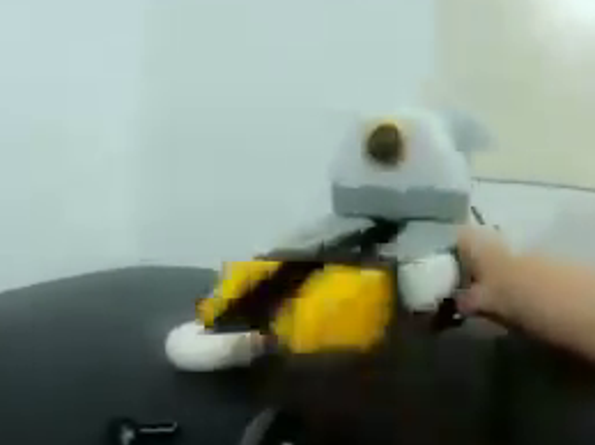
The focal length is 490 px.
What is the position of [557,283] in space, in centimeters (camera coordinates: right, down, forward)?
(17.0, 3.5, 28.5)

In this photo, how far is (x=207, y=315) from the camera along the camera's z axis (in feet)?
0.627

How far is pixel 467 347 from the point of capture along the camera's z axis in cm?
34.3

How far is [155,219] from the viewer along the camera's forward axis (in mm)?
793

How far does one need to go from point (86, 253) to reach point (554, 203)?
2.256 ft

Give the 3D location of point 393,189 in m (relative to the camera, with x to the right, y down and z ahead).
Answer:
(0.052, -0.019, 0.264)

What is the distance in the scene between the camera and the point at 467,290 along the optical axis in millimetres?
300

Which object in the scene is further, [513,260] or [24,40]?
[24,40]

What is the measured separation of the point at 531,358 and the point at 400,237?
0.534 feet

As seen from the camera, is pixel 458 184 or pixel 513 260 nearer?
pixel 458 184

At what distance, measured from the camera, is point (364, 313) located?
189 mm

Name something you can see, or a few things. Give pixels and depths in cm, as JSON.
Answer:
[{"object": "white case", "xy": [196, 352], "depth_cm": 28.1}, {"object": "small black earphone", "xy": [136, 434], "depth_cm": 19.3}]

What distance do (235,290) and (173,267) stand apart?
588 mm

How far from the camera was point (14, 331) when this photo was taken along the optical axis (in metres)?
0.377

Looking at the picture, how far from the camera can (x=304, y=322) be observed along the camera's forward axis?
169 mm

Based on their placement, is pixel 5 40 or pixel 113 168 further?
pixel 113 168

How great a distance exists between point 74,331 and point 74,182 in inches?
14.93

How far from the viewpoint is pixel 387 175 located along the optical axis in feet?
0.869
